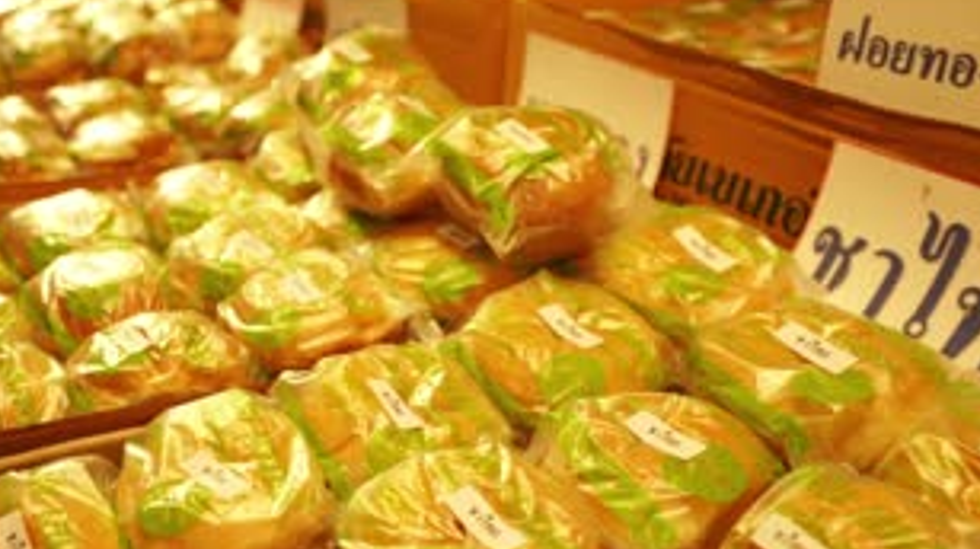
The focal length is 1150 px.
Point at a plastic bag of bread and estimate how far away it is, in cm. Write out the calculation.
Location: (818, 381)
Opposite edges: (687, 355), (943, 403)
Size in pixels = sqrt((943 - 687)^2 + (403 - 355)^2) = 260 px
Real size ≈ 10.5 cm
Depth = focal length * real size / size in pixels = 1150 * 10.5 / 260 = 46.4 cm
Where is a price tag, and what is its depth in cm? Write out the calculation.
Location: (601, 97)
Opposite edges: (528, 49), (668, 138)
Size in pixels = sqrt((668 - 528)^2 + (138 - 49)^2) = 166 px
Real size ≈ 10.2 cm
Depth = focal length * real size / size in pixels = 1150 * 10.2 / 166 = 70.7 cm
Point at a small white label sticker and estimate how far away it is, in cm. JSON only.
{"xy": [793, 547], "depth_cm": 39.5}
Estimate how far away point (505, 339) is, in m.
0.521
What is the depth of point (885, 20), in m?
0.543
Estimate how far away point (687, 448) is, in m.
0.449
